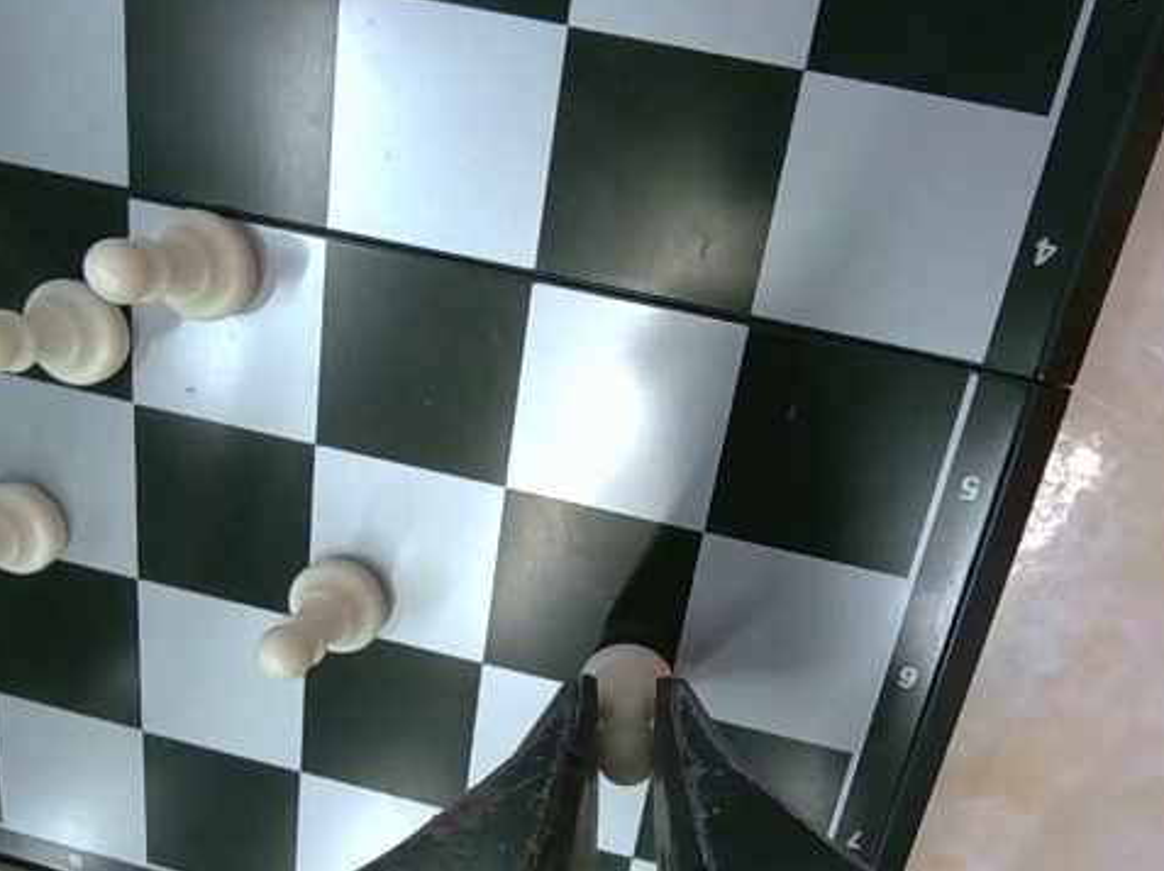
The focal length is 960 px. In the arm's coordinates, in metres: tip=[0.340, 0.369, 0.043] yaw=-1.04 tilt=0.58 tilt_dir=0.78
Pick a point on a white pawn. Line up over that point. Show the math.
White pawn: at (15, 530)
Going straight down, the gripper lands at: (633, 689)
Offset right in the image ≈ -0.104 m
Offset up in the image ≈ 0.022 m
Image right, in the arm's axes = (cos(yaw), sin(yaw)) = (cos(-1.04), sin(-1.04)) = (0.506, -0.862)
Image up, in the arm's axes = (-sin(yaw), cos(yaw)) = (0.862, 0.506)
Move = offset right × image right + offset up × image up = -0.104 × (0.506, -0.862) + 0.022 × (0.862, 0.506) = (-0.034, 0.101) m
Goal = tip + move = (0.340, 0.369) + (-0.034, 0.101) = (0.306, 0.470) m
Distance to move = √((-0.034)² + 0.101²) = 0.107 m
Lined up before the move (within 0.02 m)? 0.107 ≥ 0.02, so no
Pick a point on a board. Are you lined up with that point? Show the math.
Board: at (667, 328)
Going straight down, the gripper lands at: (633, 689)
Offset right in the image ≈ 0.004 m
Offset up in the image ≈ 0.057 m
Image right, in the arm's axes = (cos(yaw), sin(yaw)) = (cos(-1.04), sin(-1.04)) = (0.506, -0.862)
Image up, in the arm's axes = (-sin(yaw), cos(yaw)) = (0.862, 0.506)
Move = offset right × image right + offset up × image up = 0.004 × (0.506, -0.862) + 0.057 × (0.862, 0.506) = (0.051, 0.025) m
Goal = tip + move = (0.340, 0.369) + (0.051, 0.025) = (0.391, 0.394) m
Distance to move = √(0.051² + 0.025²) = 0.057 m
Lined up (within 0.02 m)? 0.057 ≥ 0.02, so no
